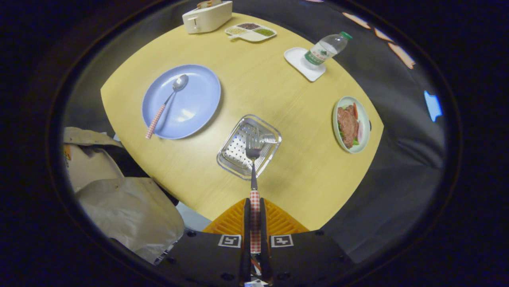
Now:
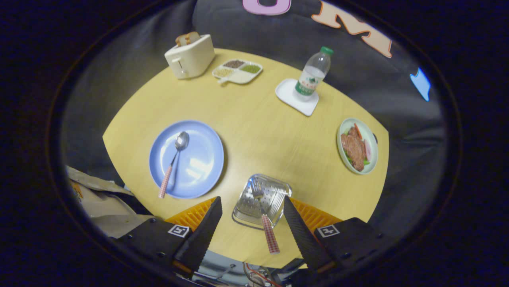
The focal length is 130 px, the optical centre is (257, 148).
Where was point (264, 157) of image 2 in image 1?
[259, 107]
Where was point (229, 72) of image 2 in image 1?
[242, 31]
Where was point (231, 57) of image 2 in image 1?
[247, 21]
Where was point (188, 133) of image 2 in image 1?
[188, 76]
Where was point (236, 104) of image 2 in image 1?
[243, 56]
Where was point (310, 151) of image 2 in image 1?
[305, 111]
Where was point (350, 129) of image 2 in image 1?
[349, 106]
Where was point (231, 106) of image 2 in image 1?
[237, 57]
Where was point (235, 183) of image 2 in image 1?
[225, 127]
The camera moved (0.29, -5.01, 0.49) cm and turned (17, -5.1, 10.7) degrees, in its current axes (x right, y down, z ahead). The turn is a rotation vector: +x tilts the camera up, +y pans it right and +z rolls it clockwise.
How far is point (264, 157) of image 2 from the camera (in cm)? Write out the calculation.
Same point in image 1: (259, 107)
Lens distortion: too large to triangulate
Depth by eye ≈ 32.2 cm
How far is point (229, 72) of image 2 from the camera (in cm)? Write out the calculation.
Same point in image 1: (242, 31)
Lens distortion: too large to triangulate
Depth by eye ≈ 38.9 cm
